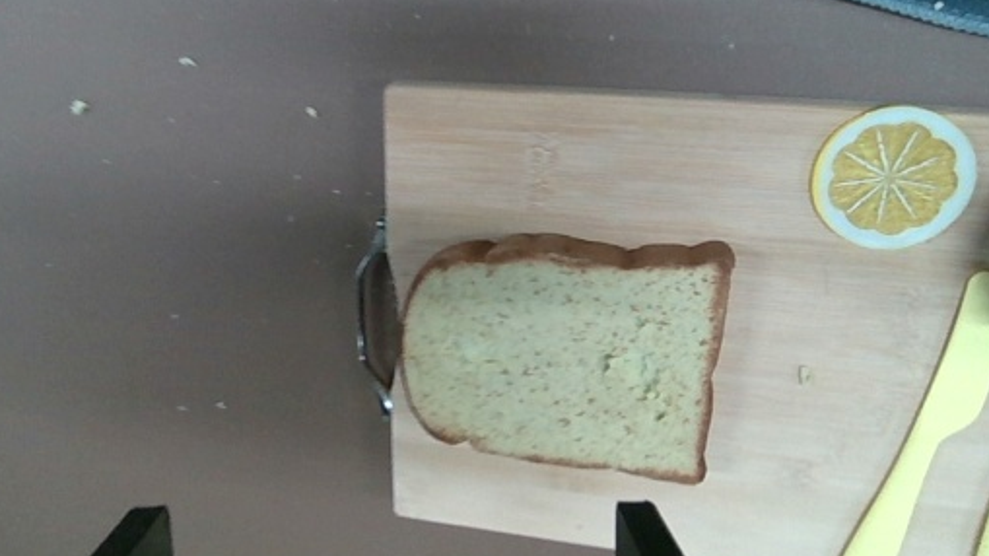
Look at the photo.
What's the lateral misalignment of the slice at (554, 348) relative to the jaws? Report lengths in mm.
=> Estimate: 62 millimeters to the right.
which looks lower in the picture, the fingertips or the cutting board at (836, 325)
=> In the picture, the fingertips appear lower than the cutting board at (836, 325).
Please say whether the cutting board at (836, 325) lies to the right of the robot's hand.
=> yes
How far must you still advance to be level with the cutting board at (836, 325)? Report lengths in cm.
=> 16.0 centimeters more.
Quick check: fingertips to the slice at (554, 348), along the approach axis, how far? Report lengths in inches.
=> Close to 6.9 inches.
